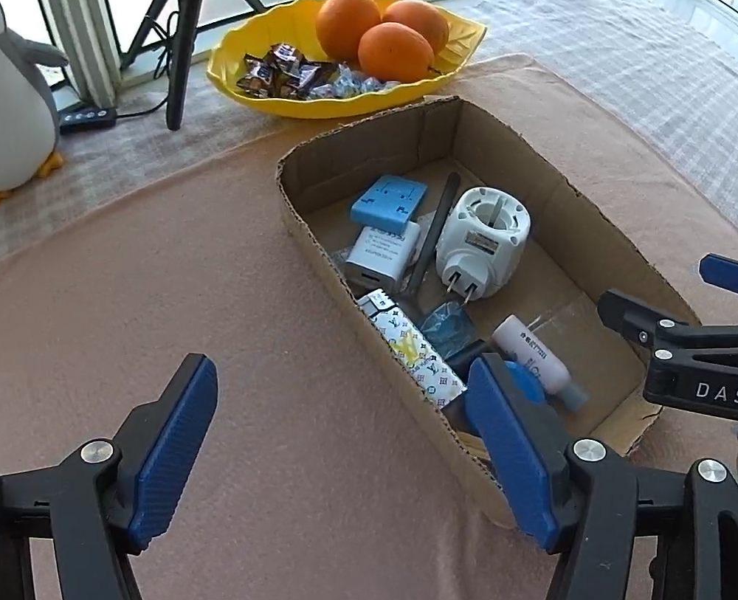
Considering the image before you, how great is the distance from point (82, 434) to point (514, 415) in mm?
257

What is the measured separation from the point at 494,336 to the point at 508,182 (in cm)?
12.9

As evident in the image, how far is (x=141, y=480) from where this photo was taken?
0.227 feet

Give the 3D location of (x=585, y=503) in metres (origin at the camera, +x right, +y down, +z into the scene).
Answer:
(0.038, 0.037, 0.068)

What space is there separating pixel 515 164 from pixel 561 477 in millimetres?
282

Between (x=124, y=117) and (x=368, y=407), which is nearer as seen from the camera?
(x=368, y=407)

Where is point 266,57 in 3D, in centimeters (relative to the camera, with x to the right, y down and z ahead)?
(-9.4, -22.3, 37.0)

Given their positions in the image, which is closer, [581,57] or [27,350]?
[27,350]

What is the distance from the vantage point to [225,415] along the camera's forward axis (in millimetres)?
252

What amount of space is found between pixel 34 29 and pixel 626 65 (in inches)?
30.26

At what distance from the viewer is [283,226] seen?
325 mm

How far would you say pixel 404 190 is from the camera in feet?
1.06

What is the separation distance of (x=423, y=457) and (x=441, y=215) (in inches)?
6.67

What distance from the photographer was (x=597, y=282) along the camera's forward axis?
293 mm

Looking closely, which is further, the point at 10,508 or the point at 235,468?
the point at 235,468

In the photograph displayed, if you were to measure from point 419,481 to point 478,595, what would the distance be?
3.04 inches

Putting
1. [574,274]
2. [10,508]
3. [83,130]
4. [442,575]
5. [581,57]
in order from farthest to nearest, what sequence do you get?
1. [581,57]
2. [83,130]
3. [574,274]
4. [442,575]
5. [10,508]

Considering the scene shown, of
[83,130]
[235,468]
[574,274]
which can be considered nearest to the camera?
[235,468]

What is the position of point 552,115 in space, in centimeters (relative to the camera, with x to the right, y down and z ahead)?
(19.7, -18.9, 42.4)

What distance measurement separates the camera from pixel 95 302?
0.916ft

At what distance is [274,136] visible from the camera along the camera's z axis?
377 millimetres

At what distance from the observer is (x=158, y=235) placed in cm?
31.3

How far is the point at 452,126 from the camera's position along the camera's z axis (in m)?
0.34
